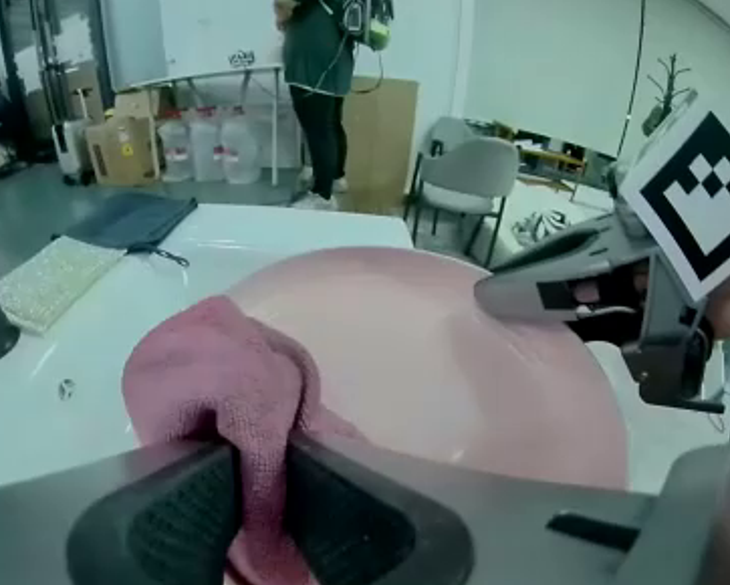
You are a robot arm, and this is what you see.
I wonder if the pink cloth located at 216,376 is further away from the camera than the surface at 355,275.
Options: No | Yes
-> No
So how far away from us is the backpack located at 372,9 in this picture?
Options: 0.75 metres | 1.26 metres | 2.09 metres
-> 1.26 metres
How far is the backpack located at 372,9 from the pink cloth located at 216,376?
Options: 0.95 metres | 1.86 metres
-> 1.86 metres
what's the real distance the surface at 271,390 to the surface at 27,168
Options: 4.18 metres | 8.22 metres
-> 4.18 metres
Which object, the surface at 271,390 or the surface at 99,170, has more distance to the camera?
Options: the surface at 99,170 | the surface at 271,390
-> the surface at 99,170
